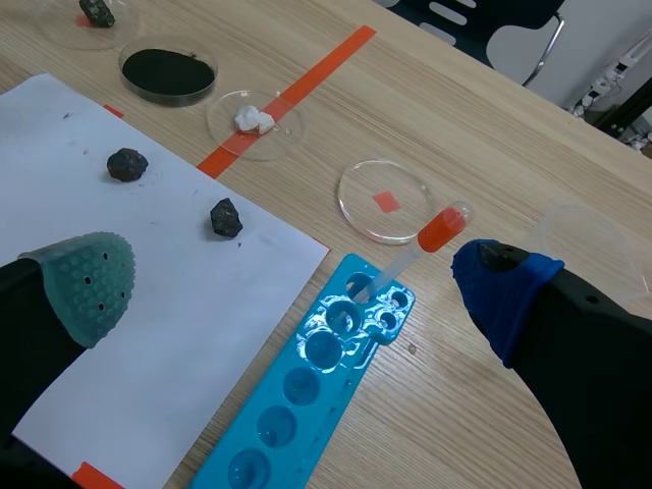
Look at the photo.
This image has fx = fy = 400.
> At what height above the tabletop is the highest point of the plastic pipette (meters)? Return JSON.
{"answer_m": 0.160}
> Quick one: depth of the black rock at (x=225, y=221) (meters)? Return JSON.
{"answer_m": 0.302}
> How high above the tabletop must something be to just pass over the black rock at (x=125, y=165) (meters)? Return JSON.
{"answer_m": 0.021}
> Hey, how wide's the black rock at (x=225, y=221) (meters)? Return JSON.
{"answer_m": 0.021}
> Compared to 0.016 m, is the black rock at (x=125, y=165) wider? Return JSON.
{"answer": true}
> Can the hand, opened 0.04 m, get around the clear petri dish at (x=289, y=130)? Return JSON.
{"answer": false}
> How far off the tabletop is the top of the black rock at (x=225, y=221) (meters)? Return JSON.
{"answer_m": 0.019}
